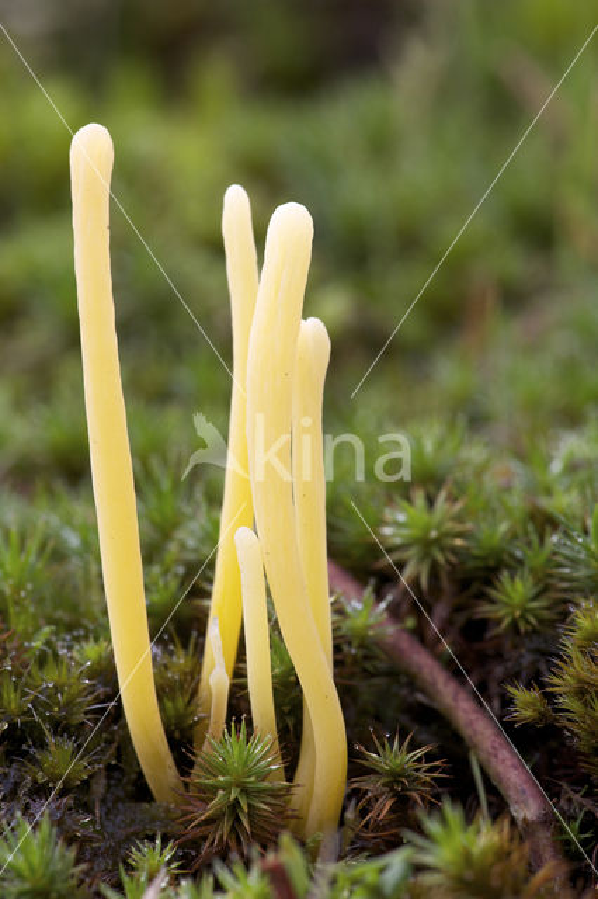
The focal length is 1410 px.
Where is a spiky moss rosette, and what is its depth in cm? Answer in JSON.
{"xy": [235, 795], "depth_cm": 11.5}
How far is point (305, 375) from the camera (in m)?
0.112
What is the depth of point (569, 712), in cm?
12.4
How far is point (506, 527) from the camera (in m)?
0.143
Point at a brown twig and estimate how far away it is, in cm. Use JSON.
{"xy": [472, 733], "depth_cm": 12.6}
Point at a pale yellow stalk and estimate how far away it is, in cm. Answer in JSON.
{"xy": [115, 462], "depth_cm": 11.3}
